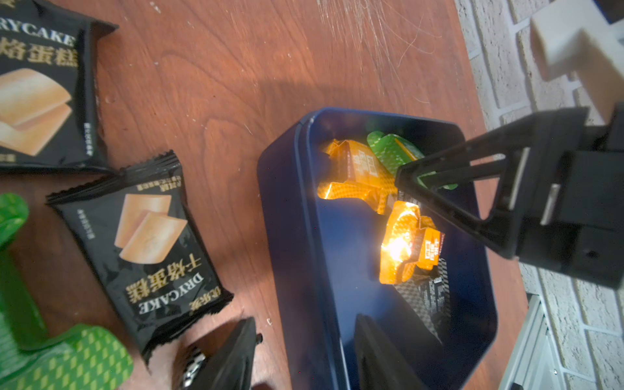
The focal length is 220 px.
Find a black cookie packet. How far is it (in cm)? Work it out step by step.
Position in the image: (126, 215)
Opposite edges: (109, 176), (198, 319)
Size in pixels = sqrt((198 - 109)^2 + (319 - 176)^2) = 168 px
Actual size: about 7.7 cm
Distance = focal length * actual size / size in pixels = 220 * 7.7 / 168 = 10.1 cm
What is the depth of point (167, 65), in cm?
13.0
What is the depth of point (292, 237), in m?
0.121
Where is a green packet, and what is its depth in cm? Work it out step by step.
Position in the image: (395, 150)
Opposite edges: (379, 160), (404, 138)
Size in pixels = sqrt((404 - 379)^2 + (160 - 138)^2) = 33 px
Actual size: about 3.0 cm
Distance = focal length * actual size / size in pixels = 220 * 3.0 / 33 = 20.0 cm
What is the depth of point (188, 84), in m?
0.135
